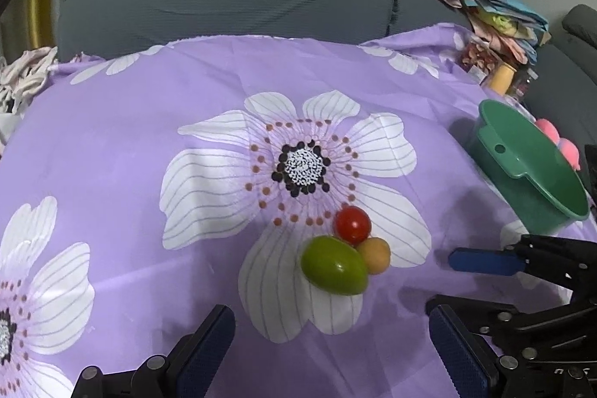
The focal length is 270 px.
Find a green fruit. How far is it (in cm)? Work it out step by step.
Location: (331, 264)
Edge pixels: (304, 251), (367, 282)
Size in the image = sqrt((367 - 304)^2 + (282 - 251)^2) = 70 px
Physical size: about 4.4 cm
Distance = focal length * physical size / size in the image = 270 * 4.4 / 70 = 17.0 cm
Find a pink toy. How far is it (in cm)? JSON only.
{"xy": [541, 123], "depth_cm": 48.6}
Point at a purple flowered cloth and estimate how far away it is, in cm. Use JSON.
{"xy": [166, 184], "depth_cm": 15.7}
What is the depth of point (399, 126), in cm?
25.2
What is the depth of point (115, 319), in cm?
11.4
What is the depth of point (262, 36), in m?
0.40
